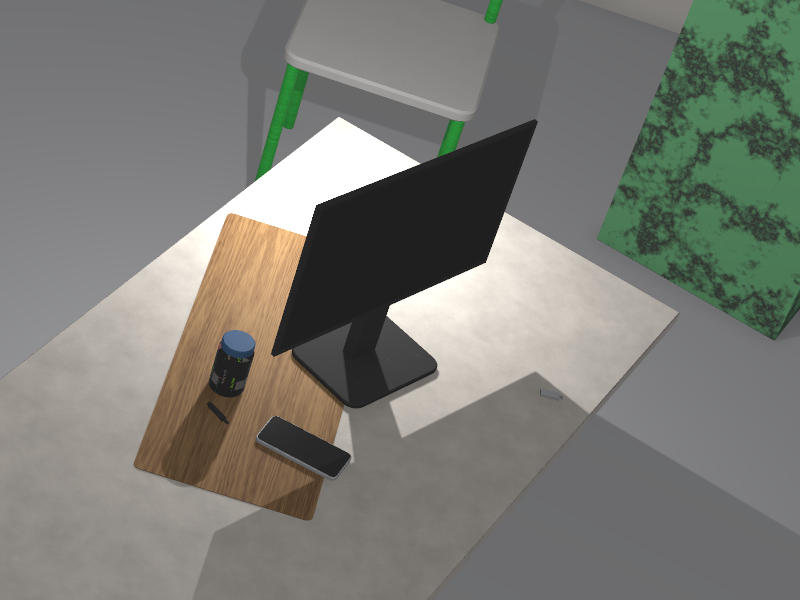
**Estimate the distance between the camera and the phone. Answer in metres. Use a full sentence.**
From where the picture was taken, the phone is about 3.78 metres away.

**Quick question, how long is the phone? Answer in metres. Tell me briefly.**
Tip to tip, the phone measures about 0.15 metres.

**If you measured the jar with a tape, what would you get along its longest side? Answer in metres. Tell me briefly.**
Along its longest axis, the jar measures 0.11 metres.

